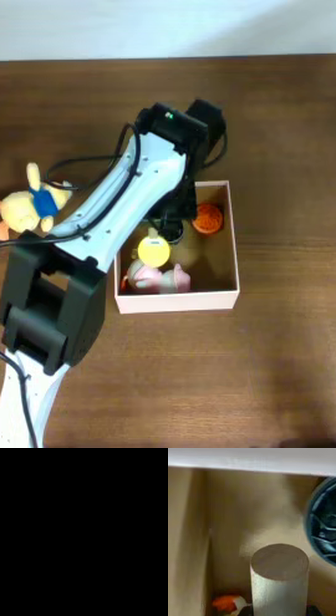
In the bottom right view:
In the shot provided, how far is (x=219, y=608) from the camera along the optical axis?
201 mm

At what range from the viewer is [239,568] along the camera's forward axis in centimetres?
18.8

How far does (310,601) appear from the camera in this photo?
18.6 cm

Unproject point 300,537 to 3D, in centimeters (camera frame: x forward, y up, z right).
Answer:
(16.8, -0.3, 2.9)

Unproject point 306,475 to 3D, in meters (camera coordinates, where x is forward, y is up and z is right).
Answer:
(0.150, 0.030, 0.029)

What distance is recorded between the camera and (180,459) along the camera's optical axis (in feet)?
0.185

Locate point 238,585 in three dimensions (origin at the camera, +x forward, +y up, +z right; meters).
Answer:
(0.194, -0.035, -0.008)

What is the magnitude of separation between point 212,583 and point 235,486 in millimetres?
68

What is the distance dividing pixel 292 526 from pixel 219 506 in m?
0.044

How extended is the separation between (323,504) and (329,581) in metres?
0.063

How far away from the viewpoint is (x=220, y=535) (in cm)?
18.1

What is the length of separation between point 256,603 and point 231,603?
0.357 ft

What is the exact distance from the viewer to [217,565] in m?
0.192

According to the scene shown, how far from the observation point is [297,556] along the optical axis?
0.087m

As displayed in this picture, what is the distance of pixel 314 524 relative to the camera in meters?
0.137

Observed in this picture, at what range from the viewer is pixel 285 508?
16.3 centimetres

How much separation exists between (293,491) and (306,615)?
0.084 meters
